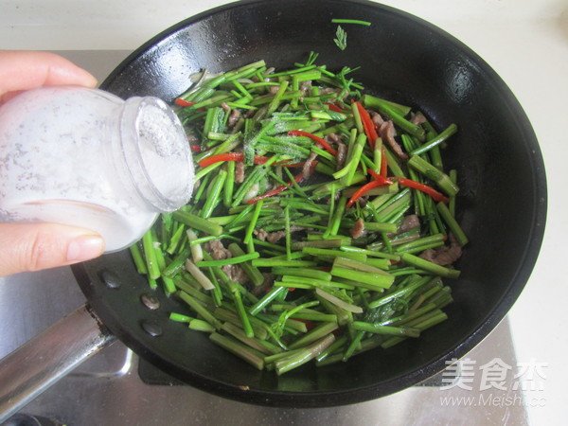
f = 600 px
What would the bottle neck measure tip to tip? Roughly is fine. 5 cm
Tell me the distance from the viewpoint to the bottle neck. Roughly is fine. 26 cm
